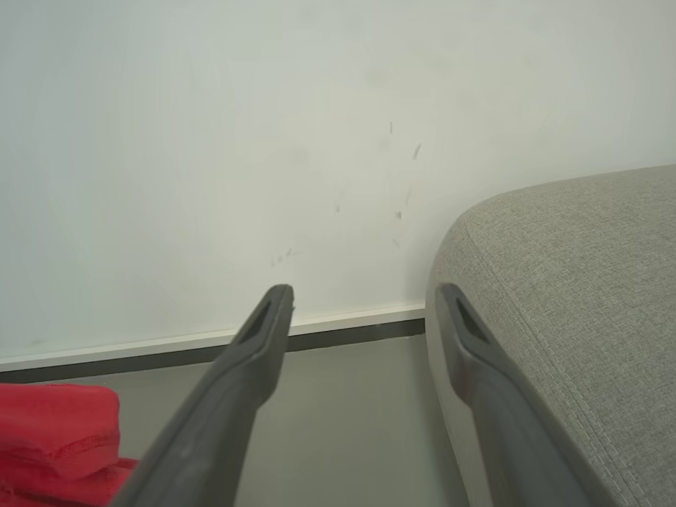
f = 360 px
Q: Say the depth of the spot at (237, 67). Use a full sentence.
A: The spot at (237, 67) sits 44.9cm from the camera.
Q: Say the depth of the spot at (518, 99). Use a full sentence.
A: The spot at (518, 99) sits 45.3cm from the camera.
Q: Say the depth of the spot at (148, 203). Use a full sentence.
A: The spot at (148, 203) sits 53.8cm from the camera.
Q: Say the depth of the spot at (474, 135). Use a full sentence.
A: The spot at (474, 135) sits 47.8cm from the camera.
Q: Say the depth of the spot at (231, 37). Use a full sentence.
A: The spot at (231, 37) sits 43.5cm from the camera.
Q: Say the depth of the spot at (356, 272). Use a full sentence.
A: The spot at (356, 272) sits 59.2cm from the camera.
